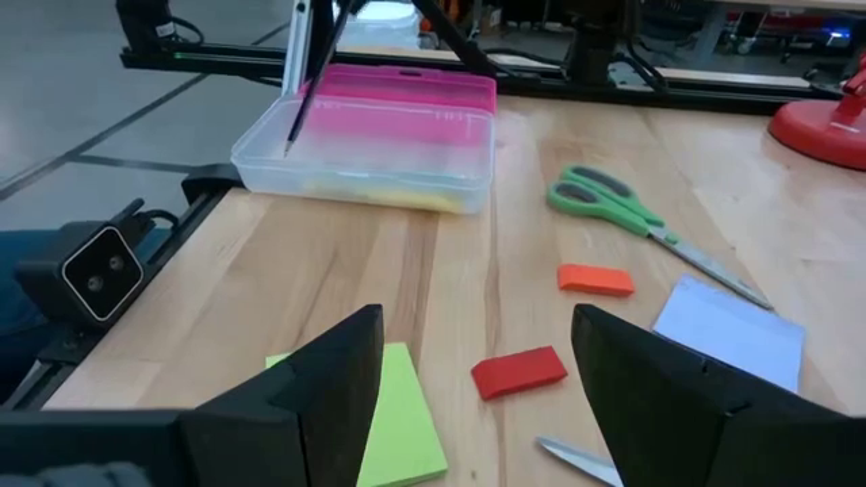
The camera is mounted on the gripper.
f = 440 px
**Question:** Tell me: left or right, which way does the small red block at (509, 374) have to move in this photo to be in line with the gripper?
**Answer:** left

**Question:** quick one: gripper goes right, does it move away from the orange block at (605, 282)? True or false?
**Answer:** false

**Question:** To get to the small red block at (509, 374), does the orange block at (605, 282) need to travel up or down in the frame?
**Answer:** down

